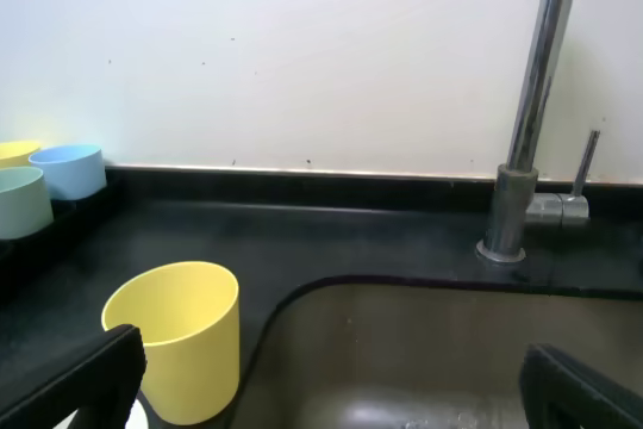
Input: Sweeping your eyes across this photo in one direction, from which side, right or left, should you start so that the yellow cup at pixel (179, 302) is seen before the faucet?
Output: Left.
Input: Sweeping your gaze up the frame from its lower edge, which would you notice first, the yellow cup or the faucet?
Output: The yellow cup.
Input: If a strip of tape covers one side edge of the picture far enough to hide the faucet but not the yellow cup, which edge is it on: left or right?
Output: Right.
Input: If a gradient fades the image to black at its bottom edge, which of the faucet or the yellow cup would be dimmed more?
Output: The yellow cup.
